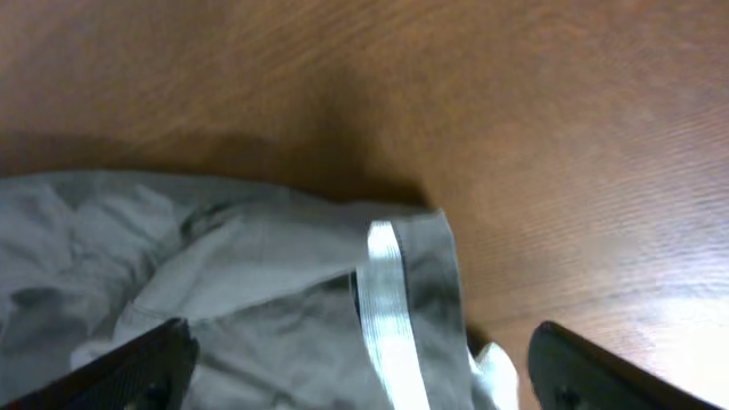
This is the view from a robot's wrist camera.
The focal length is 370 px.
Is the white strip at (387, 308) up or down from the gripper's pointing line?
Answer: down
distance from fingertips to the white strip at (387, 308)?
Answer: roughly 102 mm
